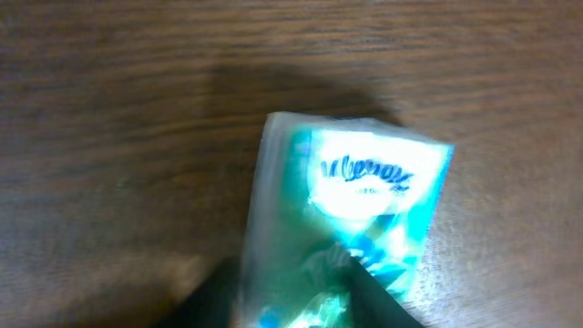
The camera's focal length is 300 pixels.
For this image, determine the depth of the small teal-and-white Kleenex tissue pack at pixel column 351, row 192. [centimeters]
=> Approx. 8 centimetres.
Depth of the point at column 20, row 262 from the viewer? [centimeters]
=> Approx. 9 centimetres.
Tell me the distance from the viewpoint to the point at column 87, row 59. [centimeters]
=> Approx. 8 centimetres.
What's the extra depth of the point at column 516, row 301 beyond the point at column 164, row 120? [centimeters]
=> Approx. 6 centimetres.
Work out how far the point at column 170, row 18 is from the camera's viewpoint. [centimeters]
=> Approx. 8 centimetres.
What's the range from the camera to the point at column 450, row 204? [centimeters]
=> Approx. 12 centimetres.
